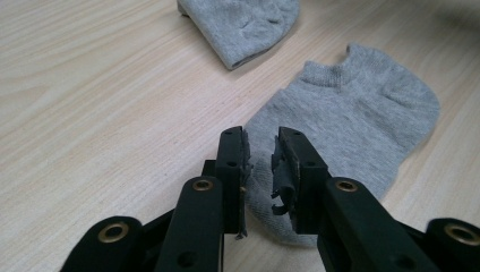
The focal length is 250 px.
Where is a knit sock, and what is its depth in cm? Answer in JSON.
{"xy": [360, 105], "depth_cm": 15.9}
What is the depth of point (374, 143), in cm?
14.5
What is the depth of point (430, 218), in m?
0.12
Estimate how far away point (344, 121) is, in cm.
15.2
